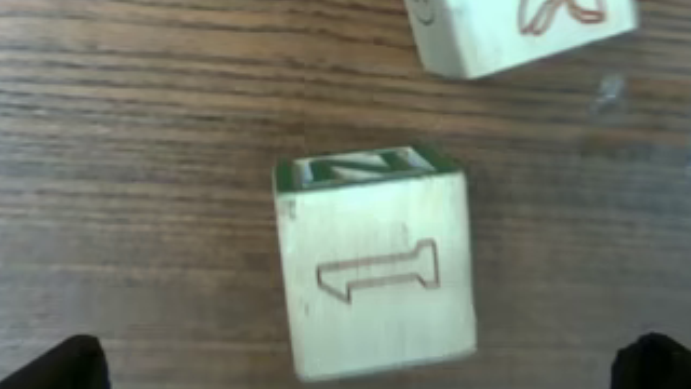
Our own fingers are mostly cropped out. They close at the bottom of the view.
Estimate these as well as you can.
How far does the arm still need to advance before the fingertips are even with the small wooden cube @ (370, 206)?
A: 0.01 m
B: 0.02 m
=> B
